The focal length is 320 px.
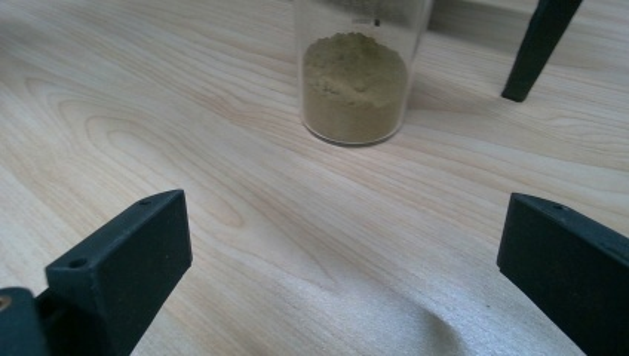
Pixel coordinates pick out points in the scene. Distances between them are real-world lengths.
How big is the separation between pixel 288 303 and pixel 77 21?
0.37 m

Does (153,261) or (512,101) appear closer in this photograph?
(153,261)

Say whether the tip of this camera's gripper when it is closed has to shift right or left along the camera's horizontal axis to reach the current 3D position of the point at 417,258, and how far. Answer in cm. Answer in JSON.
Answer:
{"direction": "right", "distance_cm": 3.9}

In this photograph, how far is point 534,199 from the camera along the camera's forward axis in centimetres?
8.5

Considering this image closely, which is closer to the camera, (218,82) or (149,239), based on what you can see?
(149,239)

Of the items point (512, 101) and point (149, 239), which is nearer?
point (149, 239)

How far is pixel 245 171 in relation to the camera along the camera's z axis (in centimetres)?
18.7

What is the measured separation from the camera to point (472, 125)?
0.696 feet

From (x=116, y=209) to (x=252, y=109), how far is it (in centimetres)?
10.6

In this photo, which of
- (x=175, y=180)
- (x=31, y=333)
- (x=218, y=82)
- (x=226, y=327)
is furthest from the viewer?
(x=218, y=82)

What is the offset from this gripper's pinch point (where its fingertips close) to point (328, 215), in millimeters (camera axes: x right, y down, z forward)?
(-2, 13, 54)

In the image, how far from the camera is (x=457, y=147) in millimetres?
198

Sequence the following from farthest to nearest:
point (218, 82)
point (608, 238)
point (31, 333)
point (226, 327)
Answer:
1. point (218, 82)
2. point (226, 327)
3. point (608, 238)
4. point (31, 333)

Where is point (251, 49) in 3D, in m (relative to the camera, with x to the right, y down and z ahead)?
(-0.056, -0.114, 0.285)

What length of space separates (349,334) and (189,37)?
0.29m

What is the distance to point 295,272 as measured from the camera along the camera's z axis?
0.15 metres

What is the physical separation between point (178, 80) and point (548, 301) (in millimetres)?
261

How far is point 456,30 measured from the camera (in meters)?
0.31

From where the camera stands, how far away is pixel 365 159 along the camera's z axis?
193 mm

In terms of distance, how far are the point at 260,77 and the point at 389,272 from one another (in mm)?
179

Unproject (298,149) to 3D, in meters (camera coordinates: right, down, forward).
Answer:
(-0.010, -0.018, 0.199)

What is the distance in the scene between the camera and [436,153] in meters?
0.20

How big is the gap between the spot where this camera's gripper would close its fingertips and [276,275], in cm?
5.6

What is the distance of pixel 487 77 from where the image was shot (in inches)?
9.86

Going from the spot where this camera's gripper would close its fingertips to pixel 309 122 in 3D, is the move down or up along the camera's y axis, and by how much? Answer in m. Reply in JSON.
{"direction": "up", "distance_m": 0.041}

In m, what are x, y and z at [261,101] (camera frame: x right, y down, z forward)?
(-0.038, -0.055, 0.233)

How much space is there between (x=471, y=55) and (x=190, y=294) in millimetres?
277
